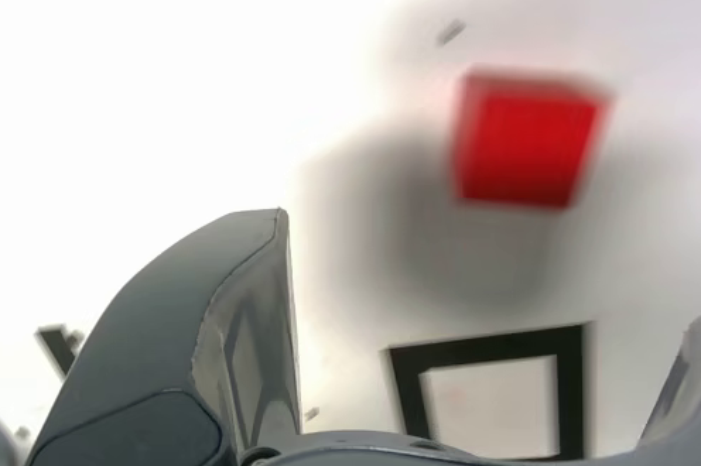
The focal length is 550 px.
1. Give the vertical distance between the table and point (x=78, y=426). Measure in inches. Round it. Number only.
7
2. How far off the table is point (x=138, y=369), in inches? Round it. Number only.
7
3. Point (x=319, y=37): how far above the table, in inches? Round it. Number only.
0
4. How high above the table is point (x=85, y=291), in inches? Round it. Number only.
0
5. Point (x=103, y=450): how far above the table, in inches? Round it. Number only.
7
